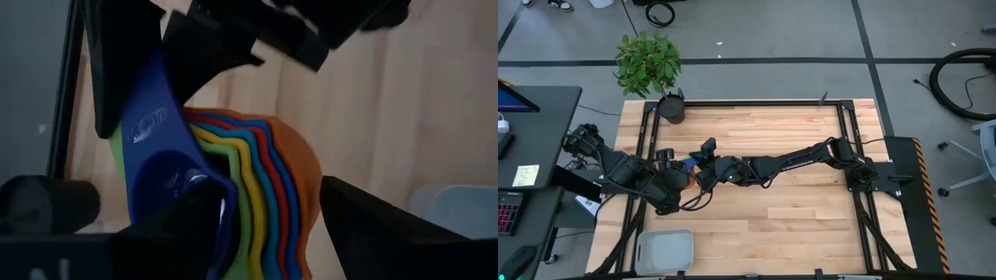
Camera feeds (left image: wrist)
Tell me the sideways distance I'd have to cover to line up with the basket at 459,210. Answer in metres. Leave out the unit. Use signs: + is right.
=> 0.247
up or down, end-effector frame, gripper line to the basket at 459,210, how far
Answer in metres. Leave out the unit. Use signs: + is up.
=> -0.129
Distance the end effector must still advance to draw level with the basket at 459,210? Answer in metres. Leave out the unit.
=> 0.165
